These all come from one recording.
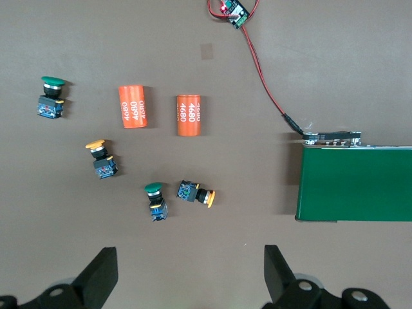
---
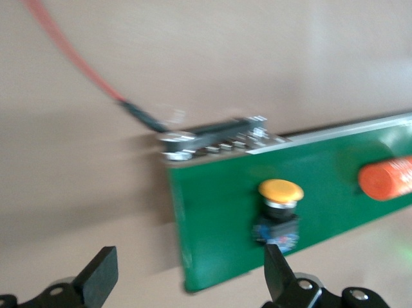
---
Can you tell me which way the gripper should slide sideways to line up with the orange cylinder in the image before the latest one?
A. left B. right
A
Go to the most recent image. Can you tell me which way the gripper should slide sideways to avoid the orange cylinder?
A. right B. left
B
